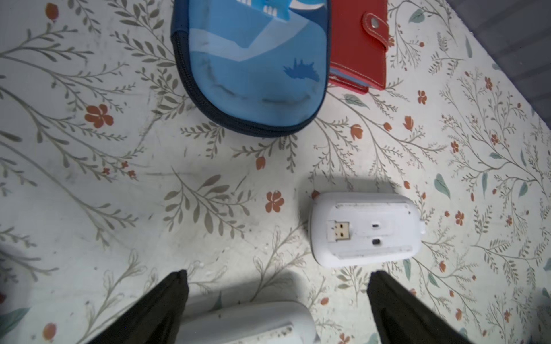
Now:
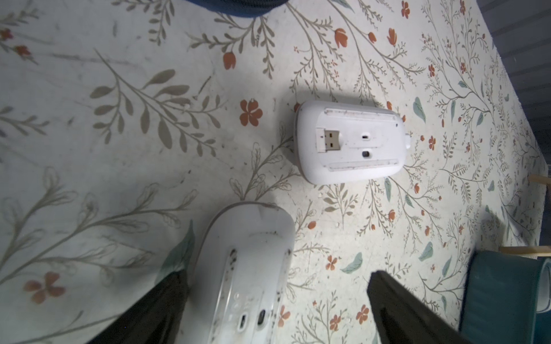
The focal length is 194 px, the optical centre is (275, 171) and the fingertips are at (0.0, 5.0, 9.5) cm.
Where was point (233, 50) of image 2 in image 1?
[264, 155]
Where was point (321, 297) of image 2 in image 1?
out of view
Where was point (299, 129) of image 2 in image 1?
[312, 220]
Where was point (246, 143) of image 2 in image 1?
[269, 226]
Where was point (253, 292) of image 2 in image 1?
out of view
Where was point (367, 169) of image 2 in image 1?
[377, 256]
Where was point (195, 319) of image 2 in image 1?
out of view
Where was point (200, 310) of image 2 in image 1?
out of view
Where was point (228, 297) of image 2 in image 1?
out of view
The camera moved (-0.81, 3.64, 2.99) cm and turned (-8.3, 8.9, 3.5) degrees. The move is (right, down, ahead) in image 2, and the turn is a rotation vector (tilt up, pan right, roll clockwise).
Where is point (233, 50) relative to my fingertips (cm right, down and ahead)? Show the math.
In image 1: (264, 155)
Lens distortion: small
With the camera's turn undone = (264, 155) rotated by (8.3, -8.9, -3.5) degrees = (231, 127)
Shift in y = 127 - 50 = 77 px
Pixels from centre = 127 - 171 = -44 px
Depth = (focal length * move down - pixels from centre * move ahead) / shift = (194 * 3.64 - (-44) * 2.99) / 77 = (706.16 - (-131.56)) / 77 = 837.72 / 77 = 10.9 cm
Right of the camera ~ -2.4 cm
Down from the camera ~ -6.4 cm
Offset = (right, down, depth) - fingertips = (-2.4, -6.4, 10.9) - (0.0, 5.0, 9.5) = (-2.4, -11.4, 1.4) cm
Is that point where the fingertips would close? no
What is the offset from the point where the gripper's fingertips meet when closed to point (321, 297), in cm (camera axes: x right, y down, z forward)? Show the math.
In image 1: out of view, so can't triangulate
Estimated depth ~ 15.6 cm
Right of the camera ~ 3.8 cm
Down from the camera ~ 9.6 cm
Offset = (right, down, depth) - fingertips = (3.8, 9.6, 15.6) - (0.0, 5.0, 9.5) = (3.8, 4.6, 6.1) cm
Is that point where the fingertips would close? no
